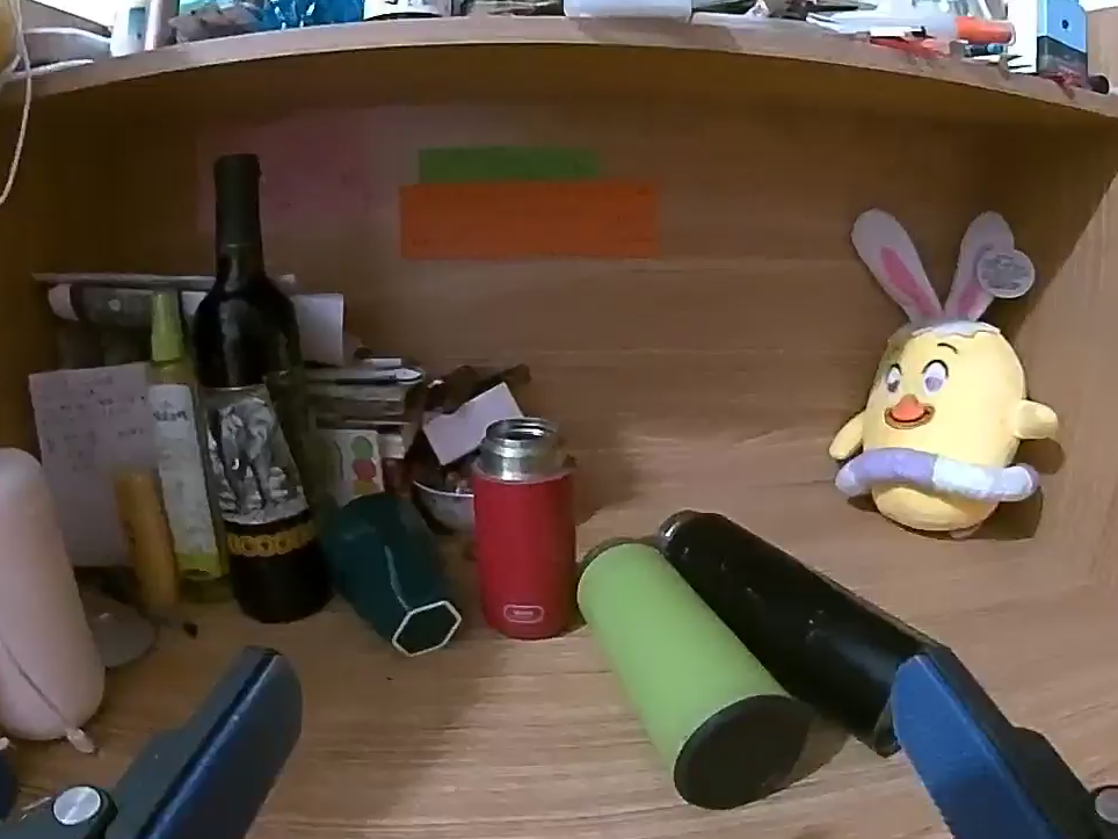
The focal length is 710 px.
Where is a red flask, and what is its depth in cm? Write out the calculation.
Position in the image: (524, 526)
Endpoints: (472, 530), (574, 525)
Size in pixels = sqrt((574 - 472)^2 + (530 - 525)^2) = 102 px
Real size: about 6.0 cm
Depth = focal length * real size / size in pixels = 710 * 6.0 / 102 = 41.8 cm
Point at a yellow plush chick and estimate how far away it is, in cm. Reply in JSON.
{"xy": [942, 421], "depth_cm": 50.8}
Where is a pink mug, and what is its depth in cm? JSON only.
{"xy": [8, 595], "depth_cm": 25.7}
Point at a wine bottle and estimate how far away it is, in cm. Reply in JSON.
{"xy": [252, 398], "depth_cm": 38.0}
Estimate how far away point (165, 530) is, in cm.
42.3
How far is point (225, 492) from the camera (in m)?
0.397
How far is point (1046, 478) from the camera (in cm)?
52.6
